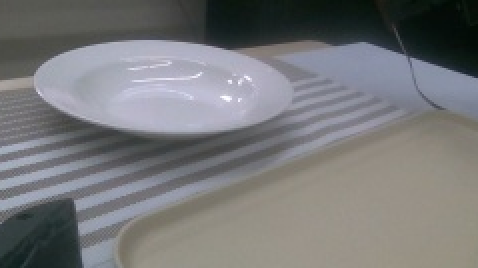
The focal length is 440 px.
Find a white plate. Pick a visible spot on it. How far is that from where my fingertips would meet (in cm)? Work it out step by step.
Where the fingertips would meet: pixel (275, 217), depth ≈ 11.4 cm
White plate: pixel (171, 91), depth ≈ 42.3 cm
Forward = object depth − fingertip depth = 42.3 − 11.4 = 30.9 cm
Right of the fingertips ≈ -7.5 cm
Down from the fingertips ≈ -10.2 cm
Distance = √(forward² + right² + down²) = √(30.9² + (-7.5)² + (-10.2)²) = 33.4 cm
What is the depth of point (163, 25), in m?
1.735
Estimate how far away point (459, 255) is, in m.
0.260
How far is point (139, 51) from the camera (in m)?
0.435
